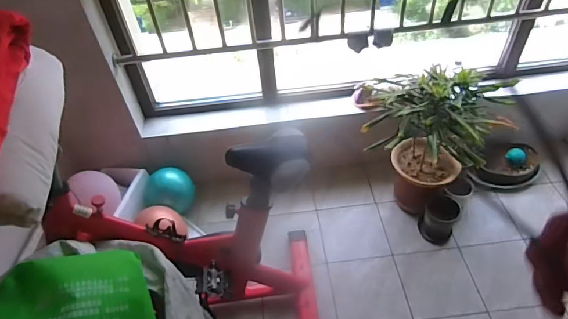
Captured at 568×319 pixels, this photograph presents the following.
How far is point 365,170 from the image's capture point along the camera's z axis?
6.756ft

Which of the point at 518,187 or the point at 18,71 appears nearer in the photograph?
the point at 18,71

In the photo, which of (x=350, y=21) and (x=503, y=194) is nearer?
(x=350, y=21)

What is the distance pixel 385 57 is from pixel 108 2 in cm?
116.9

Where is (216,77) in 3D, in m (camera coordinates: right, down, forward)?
(-0.375, -0.460, 2.242)

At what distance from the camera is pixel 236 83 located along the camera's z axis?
2.265m

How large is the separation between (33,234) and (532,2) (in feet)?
7.430

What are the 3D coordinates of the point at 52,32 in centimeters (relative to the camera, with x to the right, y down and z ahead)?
(-85.3, -47.0, 147.7)

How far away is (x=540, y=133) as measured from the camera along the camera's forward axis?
2278 millimetres

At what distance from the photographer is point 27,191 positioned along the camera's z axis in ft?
2.773

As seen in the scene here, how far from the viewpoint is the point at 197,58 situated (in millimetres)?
2176

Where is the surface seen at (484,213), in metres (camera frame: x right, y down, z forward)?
(0.917, 0.249, 1.837)

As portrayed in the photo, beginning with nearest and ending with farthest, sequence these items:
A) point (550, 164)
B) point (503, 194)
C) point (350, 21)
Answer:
point (350, 21), point (503, 194), point (550, 164)

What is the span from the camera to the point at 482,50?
2.026m

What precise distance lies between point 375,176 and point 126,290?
1.368 metres

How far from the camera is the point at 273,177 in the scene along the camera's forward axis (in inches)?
43.39

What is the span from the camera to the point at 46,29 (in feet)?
4.827

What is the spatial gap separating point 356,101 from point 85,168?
4.241 feet

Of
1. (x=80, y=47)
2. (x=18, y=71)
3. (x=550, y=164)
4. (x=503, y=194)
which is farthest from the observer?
(x=550, y=164)

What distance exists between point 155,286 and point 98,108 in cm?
92.7

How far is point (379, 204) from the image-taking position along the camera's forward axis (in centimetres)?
199.2

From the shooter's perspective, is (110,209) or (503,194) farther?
(503,194)

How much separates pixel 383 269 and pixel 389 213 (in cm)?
30.8
